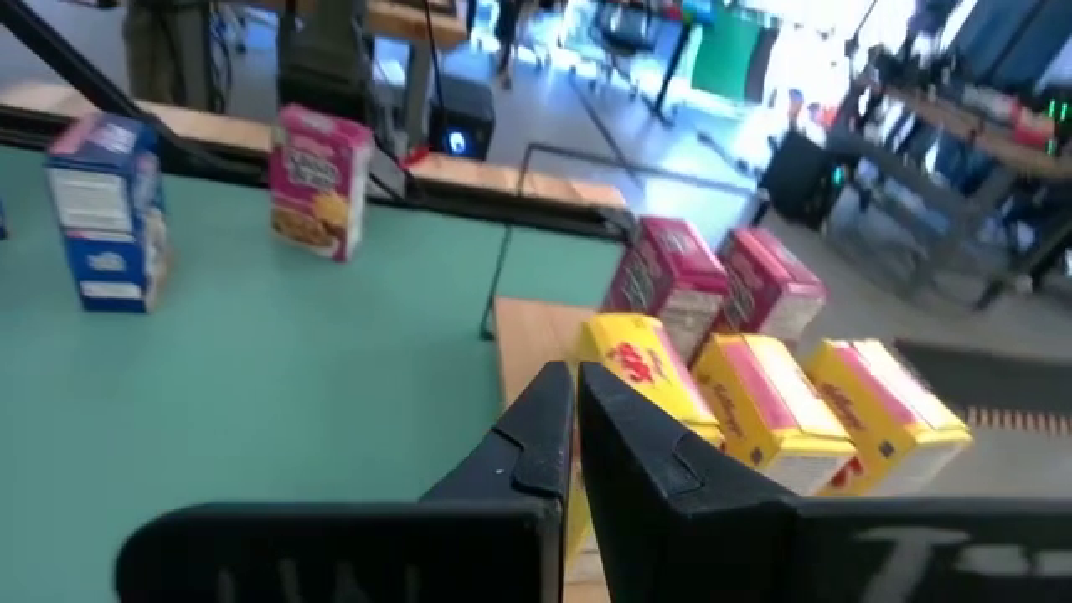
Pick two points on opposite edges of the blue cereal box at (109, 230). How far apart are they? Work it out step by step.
Real size ≈ 13.6 cm
Edges: (97, 114), (118, 310)
Apparent size = √((118 - 97)² + (310 - 114)²) = 197 px
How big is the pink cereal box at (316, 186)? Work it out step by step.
Real size ≈ 12.0 cm
Edges: (309, 246), (326, 115)
Apparent size = √((326 - 309)² + (246 - 115)²) = 132 px
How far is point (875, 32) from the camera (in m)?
3.631
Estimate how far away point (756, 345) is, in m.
0.271
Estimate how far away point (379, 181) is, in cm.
60.2
